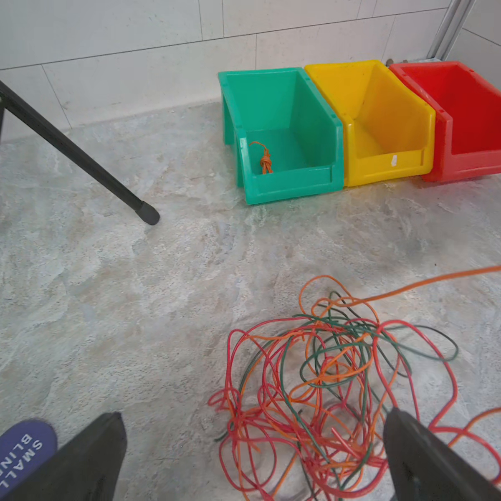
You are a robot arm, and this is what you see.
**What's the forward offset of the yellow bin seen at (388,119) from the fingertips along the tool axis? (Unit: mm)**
384mm more.

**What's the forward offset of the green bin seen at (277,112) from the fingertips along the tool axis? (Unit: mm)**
406mm more.

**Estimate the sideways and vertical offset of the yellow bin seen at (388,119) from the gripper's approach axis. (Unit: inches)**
Shift 7.5in to the right and 3.1in up.

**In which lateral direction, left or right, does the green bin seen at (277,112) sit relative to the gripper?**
My answer: right.

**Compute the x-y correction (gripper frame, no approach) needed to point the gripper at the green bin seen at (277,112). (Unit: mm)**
Go 31mm to the right and 88mm up.

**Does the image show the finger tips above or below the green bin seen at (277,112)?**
In the image, the finger tips are below the green bin seen at (277,112).

